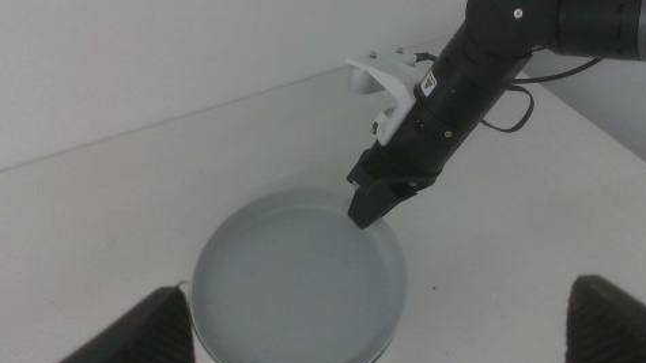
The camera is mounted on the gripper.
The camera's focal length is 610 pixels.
### Pick the nearer of point (597, 292) and point (78, 113).
A: point (597, 292)
B: point (78, 113)
A

